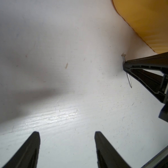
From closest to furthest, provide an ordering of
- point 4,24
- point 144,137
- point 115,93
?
point 4,24 → point 115,93 → point 144,137

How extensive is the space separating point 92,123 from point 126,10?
0.174m

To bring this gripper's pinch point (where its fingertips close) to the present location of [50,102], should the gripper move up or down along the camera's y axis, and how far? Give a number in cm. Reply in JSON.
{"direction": "up", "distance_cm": 2.6}

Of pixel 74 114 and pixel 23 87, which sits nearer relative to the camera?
pixel 23 87

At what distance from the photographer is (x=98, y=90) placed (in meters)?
0.168

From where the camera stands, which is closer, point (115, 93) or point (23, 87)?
point (23, 87)

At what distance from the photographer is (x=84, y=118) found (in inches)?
6.34

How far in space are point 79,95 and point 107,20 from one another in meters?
0.118

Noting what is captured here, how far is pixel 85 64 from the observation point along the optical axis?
143mm

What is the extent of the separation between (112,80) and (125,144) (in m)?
0.167

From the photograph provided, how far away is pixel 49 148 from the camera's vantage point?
0.131 metres

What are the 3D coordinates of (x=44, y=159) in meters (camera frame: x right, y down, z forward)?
(-0.057, 0.102, 0.129)

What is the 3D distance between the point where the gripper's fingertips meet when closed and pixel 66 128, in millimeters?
52

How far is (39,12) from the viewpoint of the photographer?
9.6 cm

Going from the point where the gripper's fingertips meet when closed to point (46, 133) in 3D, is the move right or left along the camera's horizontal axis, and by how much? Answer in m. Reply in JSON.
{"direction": "left", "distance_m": 0.036}

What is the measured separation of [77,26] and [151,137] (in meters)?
0.373

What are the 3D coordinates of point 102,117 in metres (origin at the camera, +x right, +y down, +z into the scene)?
(0.034, 0.059, 0.187)

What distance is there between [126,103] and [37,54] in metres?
0.202

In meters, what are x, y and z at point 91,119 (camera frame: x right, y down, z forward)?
(0.011, 0.058, 0.169)

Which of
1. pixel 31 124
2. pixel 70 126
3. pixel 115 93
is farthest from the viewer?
pixel 115 93

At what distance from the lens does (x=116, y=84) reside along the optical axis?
0.193m

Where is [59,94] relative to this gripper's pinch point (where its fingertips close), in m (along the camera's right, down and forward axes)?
(-0.018, -0.035, 0.033)

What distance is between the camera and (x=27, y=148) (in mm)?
67

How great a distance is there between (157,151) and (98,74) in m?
0.403

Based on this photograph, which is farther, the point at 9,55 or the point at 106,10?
the point at 106,10

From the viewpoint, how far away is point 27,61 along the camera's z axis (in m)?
0.097

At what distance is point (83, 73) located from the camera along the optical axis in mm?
144
